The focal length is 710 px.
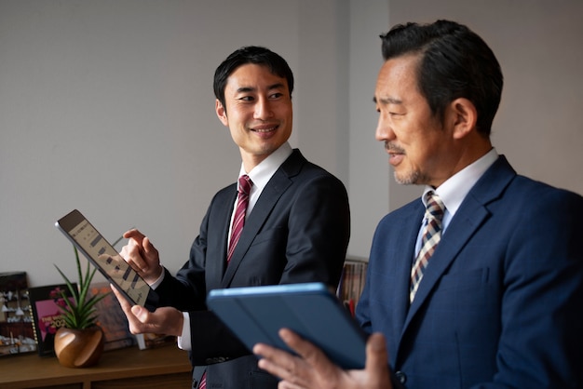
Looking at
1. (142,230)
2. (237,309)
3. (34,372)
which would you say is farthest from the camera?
(142,230)

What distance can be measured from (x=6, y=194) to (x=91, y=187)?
0.35 m

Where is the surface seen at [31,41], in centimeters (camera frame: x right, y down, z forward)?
(-111, -66, 305)

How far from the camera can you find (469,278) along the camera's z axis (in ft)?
4.29

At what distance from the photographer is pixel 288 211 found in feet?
6.41

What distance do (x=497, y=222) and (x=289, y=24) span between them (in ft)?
7.72

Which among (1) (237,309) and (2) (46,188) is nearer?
(1) (237,309)

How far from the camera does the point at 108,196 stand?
10.5 feet

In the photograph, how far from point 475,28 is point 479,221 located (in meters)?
2.46

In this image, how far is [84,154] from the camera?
3148mm

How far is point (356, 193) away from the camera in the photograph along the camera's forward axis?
363 cm

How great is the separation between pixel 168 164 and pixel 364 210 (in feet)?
3.31

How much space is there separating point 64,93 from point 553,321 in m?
2.48

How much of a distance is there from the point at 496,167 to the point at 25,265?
7.57 ft

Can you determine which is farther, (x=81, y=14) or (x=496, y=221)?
(x=81, y=14)

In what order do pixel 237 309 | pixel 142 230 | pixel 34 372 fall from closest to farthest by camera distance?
1. pixel 237 309
2. pixel 34 372
3. pixel 142 230

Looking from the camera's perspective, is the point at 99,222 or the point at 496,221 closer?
the point at 496,221

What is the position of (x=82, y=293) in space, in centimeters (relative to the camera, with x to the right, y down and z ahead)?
(-86, 41, 292)

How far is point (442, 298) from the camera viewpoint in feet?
4.40

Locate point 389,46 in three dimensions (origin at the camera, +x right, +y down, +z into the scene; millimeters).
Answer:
(206, -310, 1498)

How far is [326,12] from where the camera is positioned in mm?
3559

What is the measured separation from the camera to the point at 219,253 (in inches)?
81.6

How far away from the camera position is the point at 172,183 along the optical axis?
10.8 ft
